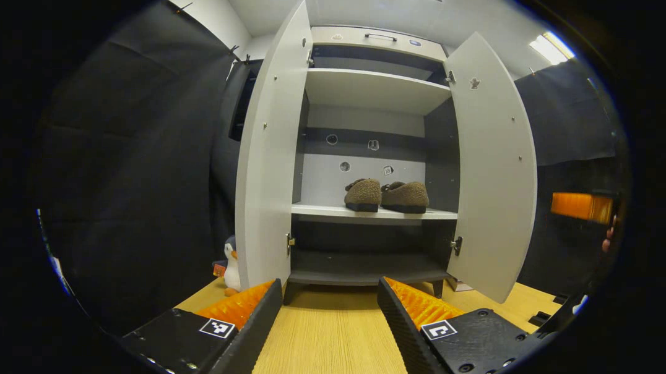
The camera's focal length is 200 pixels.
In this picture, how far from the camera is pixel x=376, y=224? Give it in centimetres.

69.7 cm

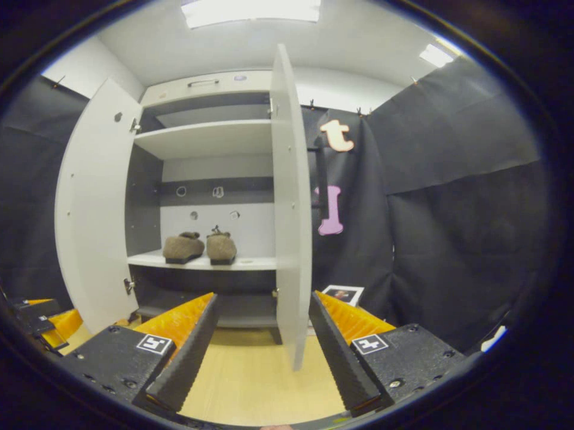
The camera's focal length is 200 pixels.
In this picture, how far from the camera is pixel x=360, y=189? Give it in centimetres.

110.5 cm

